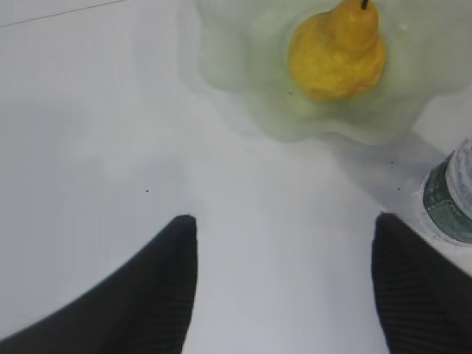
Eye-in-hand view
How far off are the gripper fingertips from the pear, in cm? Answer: Approximately 20.1 cm.
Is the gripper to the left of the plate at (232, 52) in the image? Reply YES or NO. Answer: NO
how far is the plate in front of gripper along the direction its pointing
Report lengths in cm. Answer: 24.5 cm ahead.
